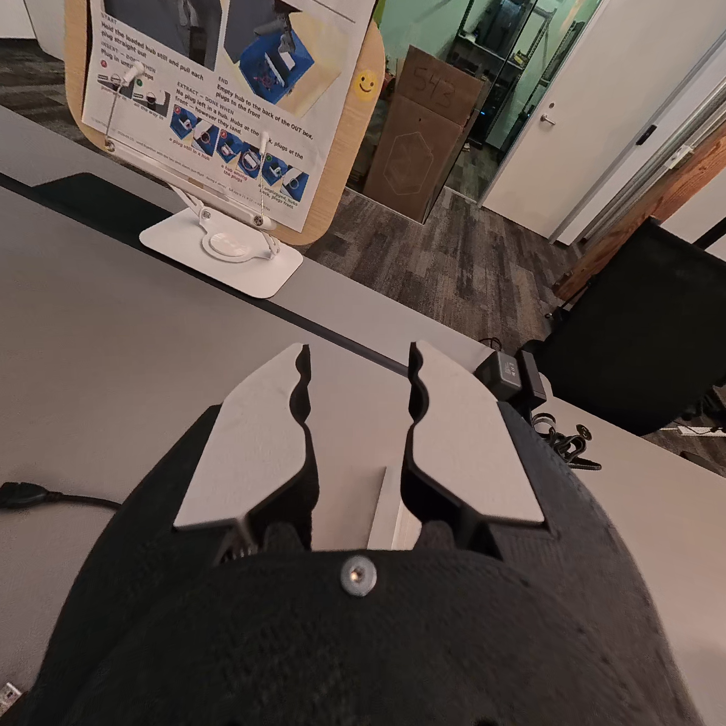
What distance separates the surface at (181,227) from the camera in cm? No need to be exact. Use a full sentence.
The z-distance from the camera to the surface at (181,227) is 52cm.
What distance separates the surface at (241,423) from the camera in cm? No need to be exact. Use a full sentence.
The z-distance from the camera to the surface at (241,423) is 9cm.
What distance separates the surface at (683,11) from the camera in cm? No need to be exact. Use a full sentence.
The z-distance from the camera to the surface at (683,11) is 232cm.
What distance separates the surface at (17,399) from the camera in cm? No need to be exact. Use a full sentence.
The z-distance from the camera to the surface at (17,399) is 30cm.
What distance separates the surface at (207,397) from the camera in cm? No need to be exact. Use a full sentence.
The z-distance from the camera to the surface at (207,397) is 36cm.
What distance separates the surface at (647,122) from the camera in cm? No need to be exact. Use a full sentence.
The z-distance from the camera to the surface at (647,122) is 278cm.
